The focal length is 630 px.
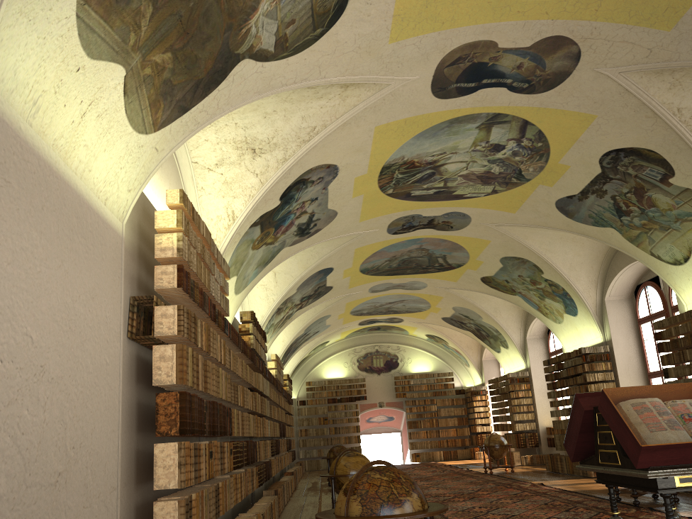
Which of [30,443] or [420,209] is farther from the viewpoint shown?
[420,209]

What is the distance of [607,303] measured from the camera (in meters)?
19.7

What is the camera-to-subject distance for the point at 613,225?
15.6 metres

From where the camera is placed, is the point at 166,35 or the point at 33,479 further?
the point at 166,35

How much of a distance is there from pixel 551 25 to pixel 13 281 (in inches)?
331

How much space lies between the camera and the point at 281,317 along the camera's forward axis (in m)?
21.3

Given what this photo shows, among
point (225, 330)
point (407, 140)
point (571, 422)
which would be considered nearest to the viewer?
point (571, 422)

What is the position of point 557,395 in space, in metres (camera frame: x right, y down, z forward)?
(7.25, 4.65, 21.46)

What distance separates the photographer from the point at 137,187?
7242mm

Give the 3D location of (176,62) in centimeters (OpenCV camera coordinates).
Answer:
(-179, -208, 665)

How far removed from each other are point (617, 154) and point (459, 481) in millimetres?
11802

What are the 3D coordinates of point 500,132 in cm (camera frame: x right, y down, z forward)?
(317, -260, 1293)

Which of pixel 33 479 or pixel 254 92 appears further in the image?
pixel 254 92

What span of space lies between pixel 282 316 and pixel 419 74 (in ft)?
41.0

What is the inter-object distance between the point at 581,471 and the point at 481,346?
15.8m

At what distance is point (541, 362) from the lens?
1063 inches

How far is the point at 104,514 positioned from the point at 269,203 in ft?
23.7

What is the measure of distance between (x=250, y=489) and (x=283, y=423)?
14255 mm

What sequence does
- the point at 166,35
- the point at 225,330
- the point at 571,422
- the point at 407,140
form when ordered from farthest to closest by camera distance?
the point at 407,140, the point at 225,330, the point at 571,422, the point at 166,35

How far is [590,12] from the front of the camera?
30.6 ft

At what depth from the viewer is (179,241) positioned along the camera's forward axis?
7.57 metres

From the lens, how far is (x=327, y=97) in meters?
10.3

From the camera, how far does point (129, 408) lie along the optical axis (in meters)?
7.17
